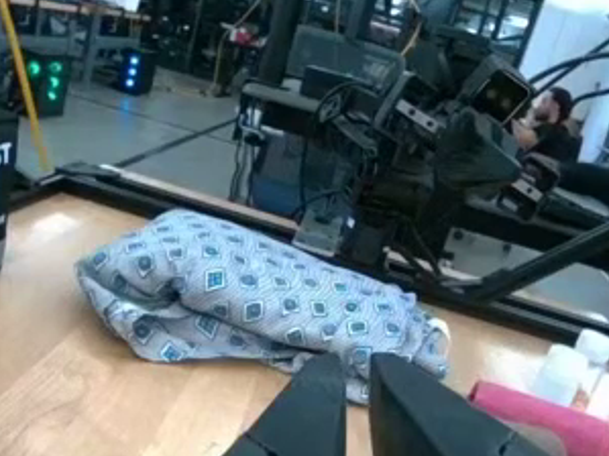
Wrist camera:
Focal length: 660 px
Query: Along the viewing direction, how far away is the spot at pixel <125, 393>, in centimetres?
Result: 42.2cm
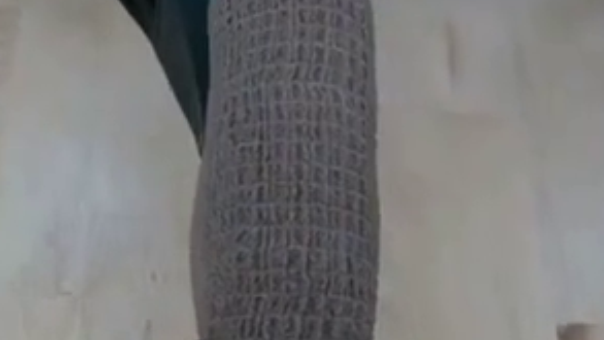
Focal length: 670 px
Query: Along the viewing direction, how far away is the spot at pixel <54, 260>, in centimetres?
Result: 29.9cm
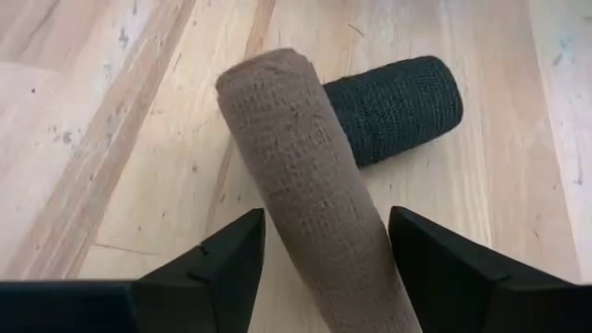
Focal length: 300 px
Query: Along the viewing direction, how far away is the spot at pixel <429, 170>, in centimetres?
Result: 16.3cm
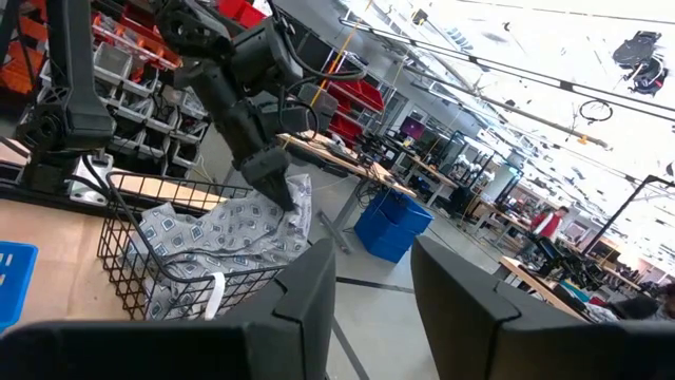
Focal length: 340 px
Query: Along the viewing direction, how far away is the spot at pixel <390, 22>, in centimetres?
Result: 485.4cm
